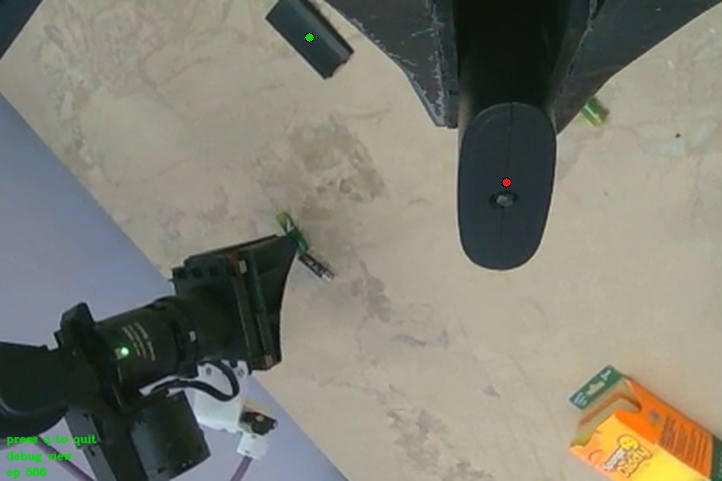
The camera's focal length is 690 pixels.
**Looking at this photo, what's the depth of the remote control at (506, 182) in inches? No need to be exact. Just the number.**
4

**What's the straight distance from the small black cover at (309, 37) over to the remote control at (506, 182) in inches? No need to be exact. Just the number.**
17

